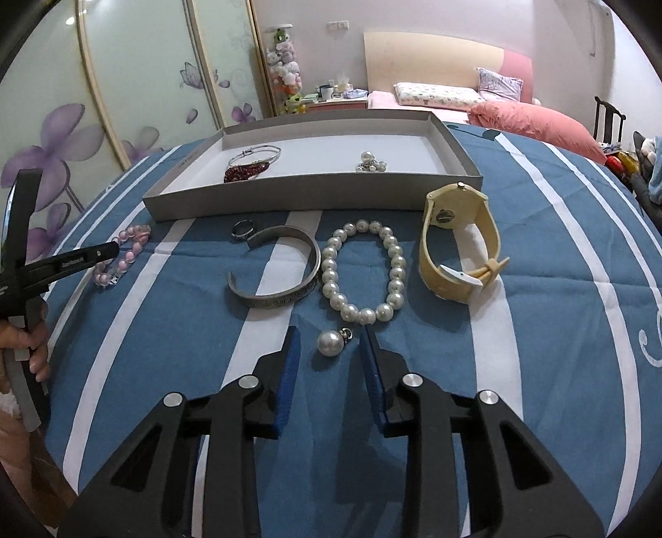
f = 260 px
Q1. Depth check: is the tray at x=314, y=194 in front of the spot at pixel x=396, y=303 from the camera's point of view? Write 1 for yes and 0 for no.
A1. 0

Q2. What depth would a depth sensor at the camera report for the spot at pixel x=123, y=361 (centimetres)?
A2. Approximately 12.9 cm

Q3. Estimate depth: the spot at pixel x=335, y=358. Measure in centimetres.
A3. Approximately 12.4 cm

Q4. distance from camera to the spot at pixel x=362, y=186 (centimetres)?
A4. Approximately 17.9 cm

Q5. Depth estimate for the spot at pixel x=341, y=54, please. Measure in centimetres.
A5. Approximately 153.8 cm

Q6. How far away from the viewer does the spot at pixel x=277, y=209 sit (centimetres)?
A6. Approximately 20.8 cm

